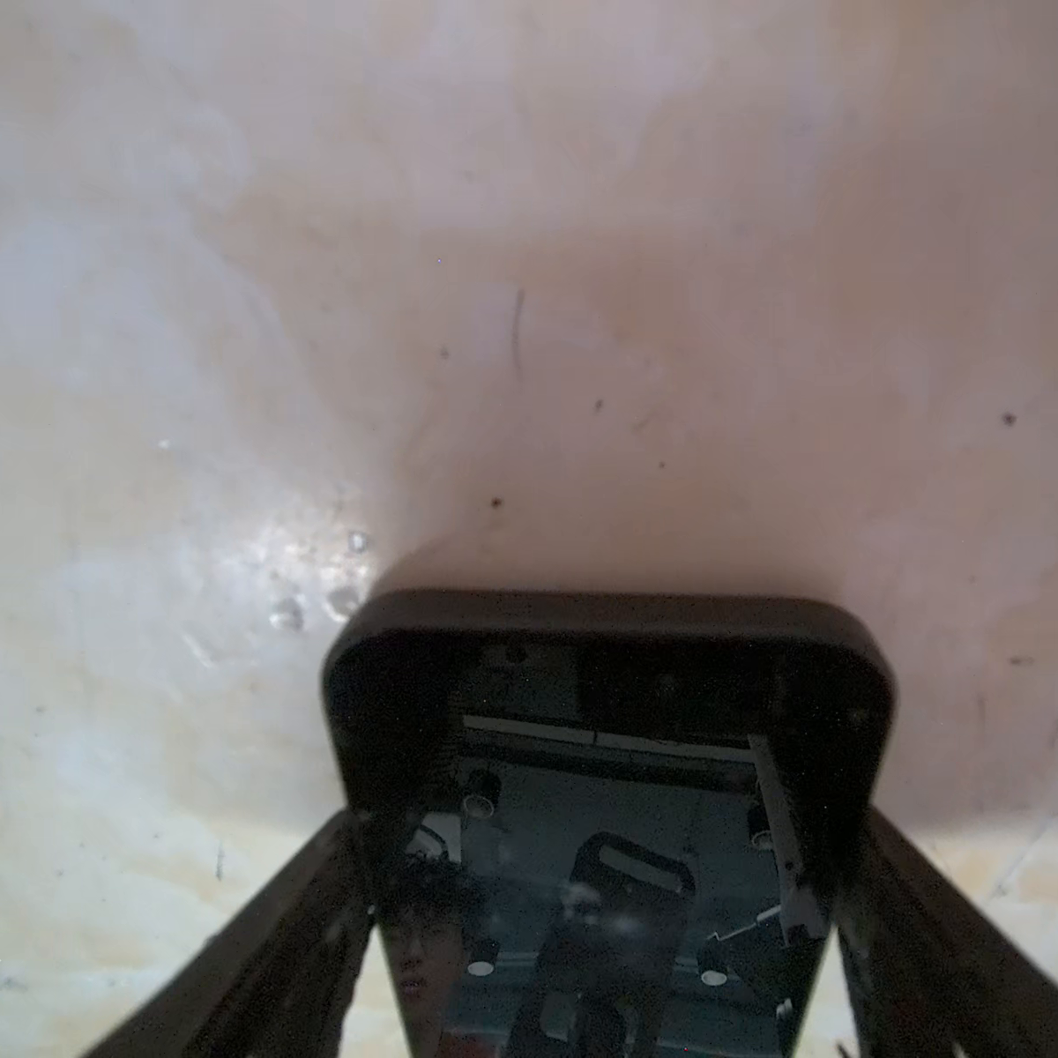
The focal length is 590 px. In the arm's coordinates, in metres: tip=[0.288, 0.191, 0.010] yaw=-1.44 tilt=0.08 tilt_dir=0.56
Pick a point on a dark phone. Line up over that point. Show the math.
Dark phone: at (609, 762)
Spot straight below the gripper: (593, 855)
Gap right in the picture ≈ 0.002 m
Gap up in the picture ≈ 0.025 m
Picture right, in the arm's axes = (cos(yaw), sin(yaw)) = (cos(-1.44), sin(-1.44)) = (0.130, -0.991)
Picture up, in the arm's axes = (-sin(yaw), cos(yaw)) = (0.991, 0.130)
Move = gap right × picture right + gap up × picture up = 0.002 × (0.130, -0.991) + 0.025 × (0.991, 0.130) = (0.025, 0.001) m
Goal = tip + move = (0.288, 0.191) + (0.025, 0.001) = (0.313, 0.192) m
Distance to move = √(0.025² + 0.001²) = 0.025 m
Lined up before moving (within 0.02 m)? 0.025 ≥ 0.02, so no
